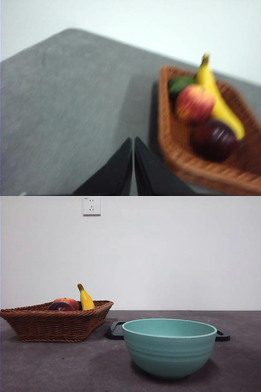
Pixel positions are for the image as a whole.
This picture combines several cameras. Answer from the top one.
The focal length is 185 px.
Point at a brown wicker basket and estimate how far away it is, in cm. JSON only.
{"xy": [179, 161], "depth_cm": 21.8}
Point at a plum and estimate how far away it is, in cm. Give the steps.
Location: (215, 140)
Edge pixels: (201, 156), (226, 125)
Apparent size = √((226 − 201)² + (156 − 125)²) = 40 px
Physical size ≈ 5.9 cm
Distance from the camera = focal length × physical size / apparent size = 185 × 5.9 / 40 = 27.3 cm
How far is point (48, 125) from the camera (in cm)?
28.0
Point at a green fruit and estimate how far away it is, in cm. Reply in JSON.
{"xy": [180, 84], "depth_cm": 40.1}
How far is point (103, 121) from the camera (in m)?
0.322
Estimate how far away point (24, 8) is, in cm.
67.1
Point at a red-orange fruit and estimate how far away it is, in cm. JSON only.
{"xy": [194, 104], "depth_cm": 33.2}
